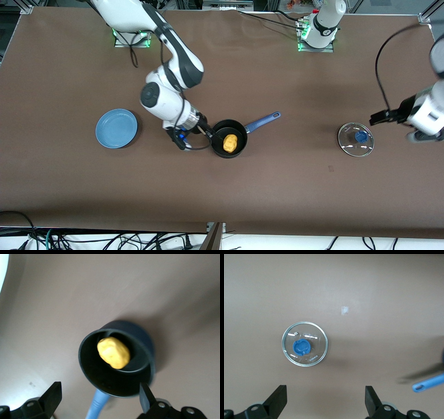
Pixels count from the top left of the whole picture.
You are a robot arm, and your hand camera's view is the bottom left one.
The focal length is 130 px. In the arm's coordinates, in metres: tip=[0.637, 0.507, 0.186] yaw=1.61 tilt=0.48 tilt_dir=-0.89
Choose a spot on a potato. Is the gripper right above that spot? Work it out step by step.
Potato: at (113, 352)
Going straight down, the gripper lands at: (135, 333)
Gap right in the picture: about -0.037 m
Gap up in the picture: about -0.033 m
Picture right, in the arm's axes = (cos(yaw), sin(yaw)) = (cos(1.61), sin(1.61)) = (-0.039, 0.999)
Picture up, in the arm's axes = (-sin(yaw), cos(yaw)) = (-0.999, -0.039)
Move = gap right * picture right + gap up * picture up = -0.037 * (-0.039, 0.999) + (-0.033) * (-0.999, -0.039) = (0.034, -0.036) m
Goal = tip + move = (0.637, 0.507) + (0.034, -0.036) = (0.671, 0.471) m
Distance to move = sqrt(0.034^2 + (-0.036)^2) = 0.050 m
Lined up (within 0.02 m)? 0.050 >= 0.02, so no
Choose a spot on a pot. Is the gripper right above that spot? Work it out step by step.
Pot: at (135, 379)
Going straight down, the gripper lands at: (135, 333)
Gap right in the picture: about 0.016 m
Gap up in the picture: about -0.112 m
Picture right, in the arm's axes = (cos(yaw), sin(yaw)) = (cos(1.61), sin(1.61)) = (-0.039, 0.999)
Picture up, in the arm's axes = (-sin(yaw), cos(yaw)) = (-0.999, -0.039)
Move = gap right * picture right + gap up * picture up = 0.016 * (-0.039, 0.999) + (-0.112) * (-0.999, -0.039) = (0.111, 0.020) m
Goal = tip + move = (0.637, 0.507) + (0.111, 0.020) = (0.748, 0.527) m
Distance to move = sqrt(0.111^2 + 0.020^2) = 0.113 m
Lined up (within 0.02 m)? 0.113 >= 0.02, so no
